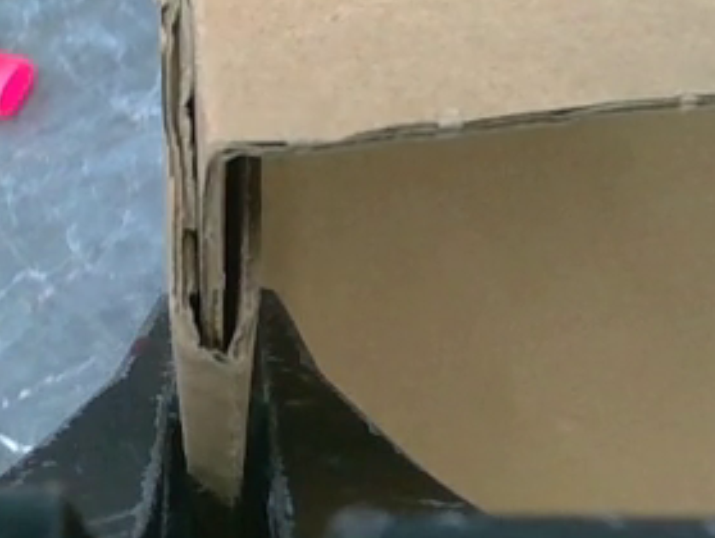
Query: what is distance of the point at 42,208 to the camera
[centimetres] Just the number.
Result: 36.6
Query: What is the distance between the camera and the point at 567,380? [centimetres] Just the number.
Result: 18.8
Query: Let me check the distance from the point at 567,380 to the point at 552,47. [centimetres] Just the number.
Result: 10.9
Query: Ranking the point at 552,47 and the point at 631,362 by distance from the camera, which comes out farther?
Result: point at 631,362
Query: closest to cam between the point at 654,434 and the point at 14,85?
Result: point at 654,434
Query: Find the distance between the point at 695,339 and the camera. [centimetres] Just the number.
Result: 18.9
